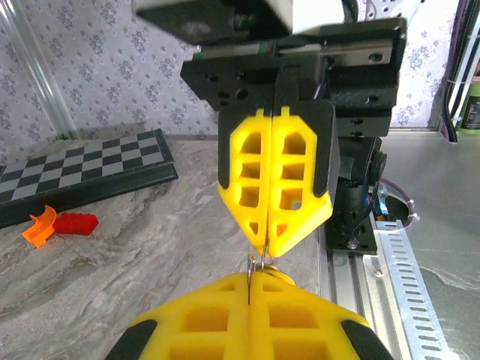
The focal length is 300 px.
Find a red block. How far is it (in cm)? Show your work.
Pixel: (76, 224)
Endpoints: (54, 222), (97, 225)
Size in the image = √((97 - 54)² + (225 - 222)²) = 43 px
Real size ≈ 7.3 cm
Depth = focal length × real size / size in the image = 300 × 7.3 / 43 = 50.9 cm
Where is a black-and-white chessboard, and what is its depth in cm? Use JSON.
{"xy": [65, 180], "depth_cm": 56.4}
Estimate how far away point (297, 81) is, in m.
0.123
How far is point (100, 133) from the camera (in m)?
0.885
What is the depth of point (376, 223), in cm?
46.3
